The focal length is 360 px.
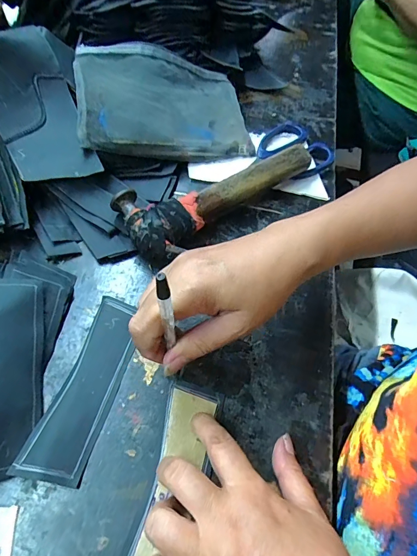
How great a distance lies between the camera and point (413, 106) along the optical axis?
74.9 cm

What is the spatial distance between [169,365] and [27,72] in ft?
1.110

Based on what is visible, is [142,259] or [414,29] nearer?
[142,259]

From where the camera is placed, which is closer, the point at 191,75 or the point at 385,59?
the point at 191,75

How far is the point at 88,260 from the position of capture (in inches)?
14.58

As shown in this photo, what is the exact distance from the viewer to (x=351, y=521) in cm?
24.6

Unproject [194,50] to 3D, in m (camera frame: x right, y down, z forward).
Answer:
(-0.020, -0.321, 0.515)

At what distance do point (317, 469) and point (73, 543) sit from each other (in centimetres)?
18.1

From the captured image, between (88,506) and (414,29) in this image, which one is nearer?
(88,506)

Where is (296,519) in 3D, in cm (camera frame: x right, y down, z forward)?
(5.1, 14.0, 21.1)

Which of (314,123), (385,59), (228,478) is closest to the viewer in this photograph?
(228,478)

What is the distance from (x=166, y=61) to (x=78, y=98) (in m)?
0.112

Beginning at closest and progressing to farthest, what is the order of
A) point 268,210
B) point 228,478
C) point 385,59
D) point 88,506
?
point 228,478 → point 88,506 → point 268,210 → point 385,59

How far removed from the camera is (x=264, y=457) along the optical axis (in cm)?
28.0

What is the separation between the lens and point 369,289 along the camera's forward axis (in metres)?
0.607

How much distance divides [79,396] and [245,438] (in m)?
0.138

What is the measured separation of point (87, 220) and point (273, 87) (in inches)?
13.72

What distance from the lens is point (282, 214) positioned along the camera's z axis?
41.3cm

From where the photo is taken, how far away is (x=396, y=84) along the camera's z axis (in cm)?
74.2

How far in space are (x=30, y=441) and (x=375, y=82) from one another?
872mm

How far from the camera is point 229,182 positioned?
1.267 ft

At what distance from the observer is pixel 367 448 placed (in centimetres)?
25.3

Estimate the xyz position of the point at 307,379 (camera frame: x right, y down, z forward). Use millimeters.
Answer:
(85, 87, 313)
